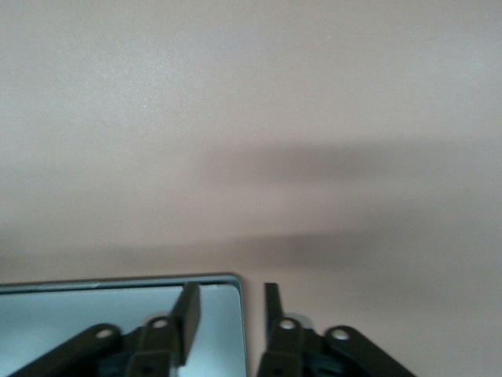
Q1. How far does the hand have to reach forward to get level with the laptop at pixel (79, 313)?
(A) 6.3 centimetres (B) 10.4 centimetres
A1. (B) 10.4 centimetres

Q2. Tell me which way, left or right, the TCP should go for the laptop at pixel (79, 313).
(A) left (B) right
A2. (A) left

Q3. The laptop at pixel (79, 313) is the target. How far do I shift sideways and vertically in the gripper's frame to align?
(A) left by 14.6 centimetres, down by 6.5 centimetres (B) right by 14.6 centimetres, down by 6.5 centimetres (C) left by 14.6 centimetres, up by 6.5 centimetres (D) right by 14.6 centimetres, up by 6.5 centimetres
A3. (A) left by 14.6 centimetres, down by 6.5 centimetres

